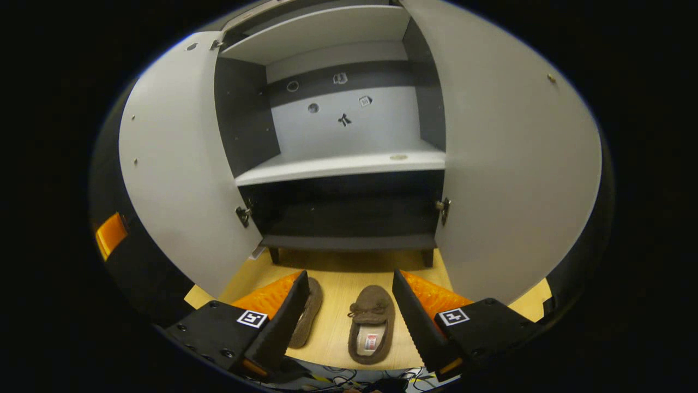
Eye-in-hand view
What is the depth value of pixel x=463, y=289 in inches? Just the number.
7.4
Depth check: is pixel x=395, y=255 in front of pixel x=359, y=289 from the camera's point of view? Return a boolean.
False
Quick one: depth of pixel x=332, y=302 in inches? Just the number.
13.3
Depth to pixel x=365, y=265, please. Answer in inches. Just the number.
17.3
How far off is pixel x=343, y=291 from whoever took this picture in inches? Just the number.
14.4
